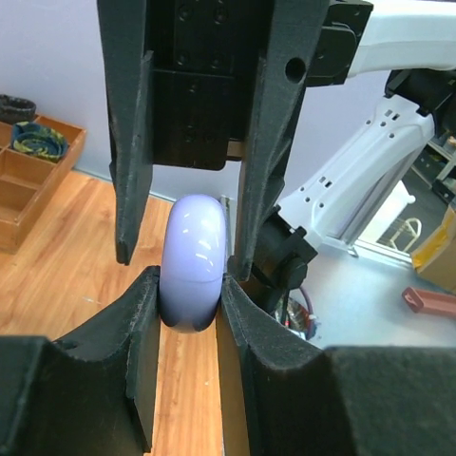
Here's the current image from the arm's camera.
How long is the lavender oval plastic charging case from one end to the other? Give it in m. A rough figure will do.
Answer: ~0.04 m
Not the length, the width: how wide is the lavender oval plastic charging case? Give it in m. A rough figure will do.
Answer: ~0.02 m
